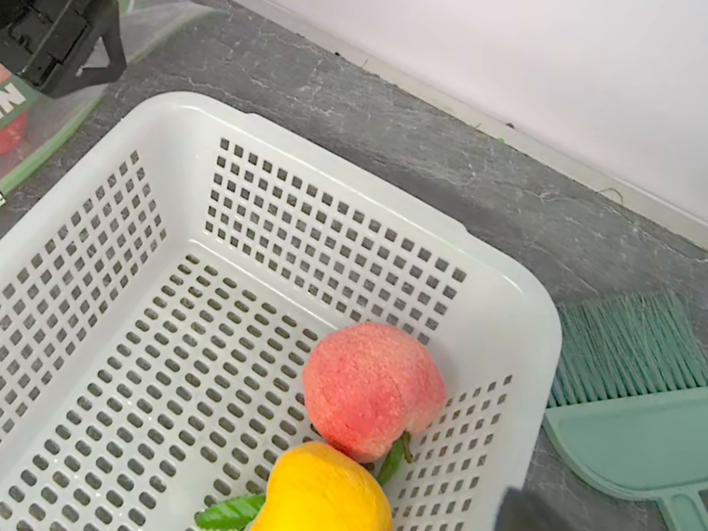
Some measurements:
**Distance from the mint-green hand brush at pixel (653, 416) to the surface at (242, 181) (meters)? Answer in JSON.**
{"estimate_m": 0.290}

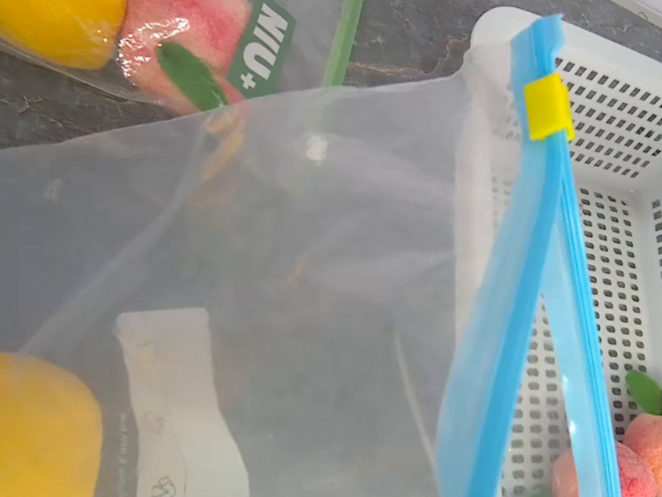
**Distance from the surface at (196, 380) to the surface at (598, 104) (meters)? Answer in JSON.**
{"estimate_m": 0.328}

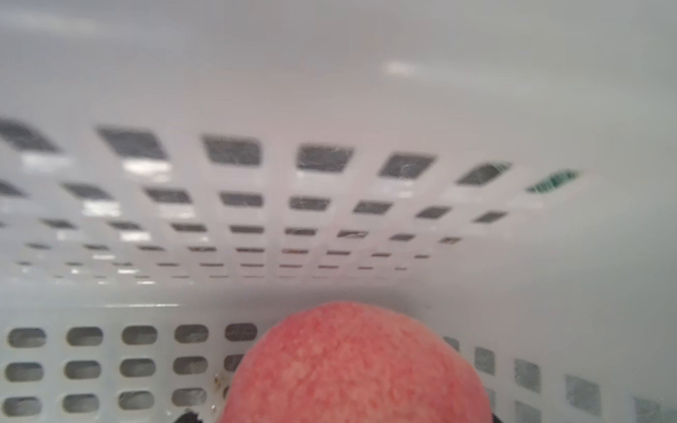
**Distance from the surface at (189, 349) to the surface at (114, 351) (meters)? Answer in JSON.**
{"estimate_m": 0.023}

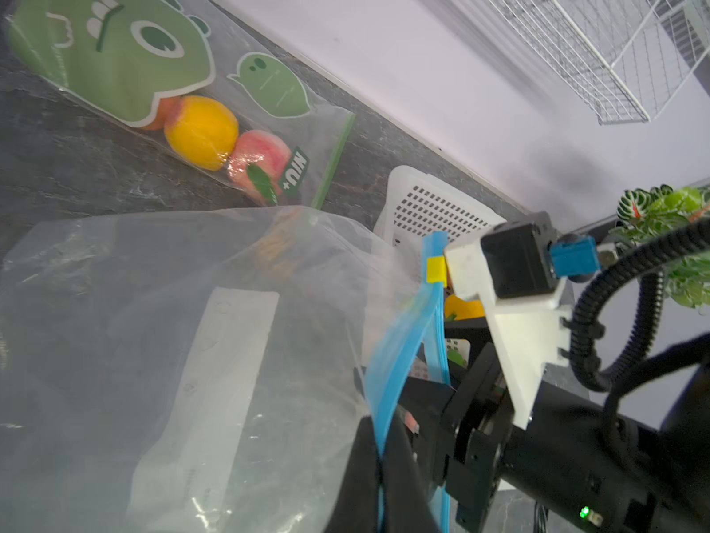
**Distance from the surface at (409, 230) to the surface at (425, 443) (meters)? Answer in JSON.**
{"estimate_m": 0.375}

